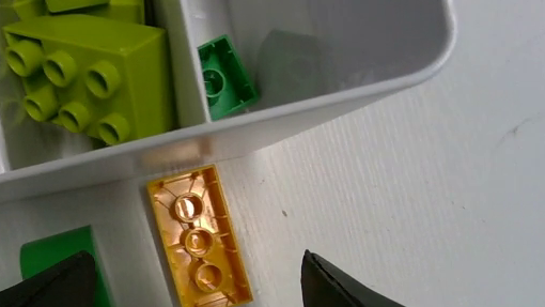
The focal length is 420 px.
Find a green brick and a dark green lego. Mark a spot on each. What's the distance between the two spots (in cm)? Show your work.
Green brick: at (94, 73), depth ≈ 11.4 cm
Dark green lego: at (230, 91), depth ≈ 19.2 cm
Gap in the image plane ≈ 4.4 cm
Depth gap = 19.2 − 11.4 = 7.8 cm
Total distance = √(gap in the image plane² + depth gap²) = √(4.4² + 7.8²) = 9.0 cm
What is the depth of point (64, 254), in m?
0.182
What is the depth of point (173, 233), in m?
0.189
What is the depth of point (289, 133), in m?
0.142
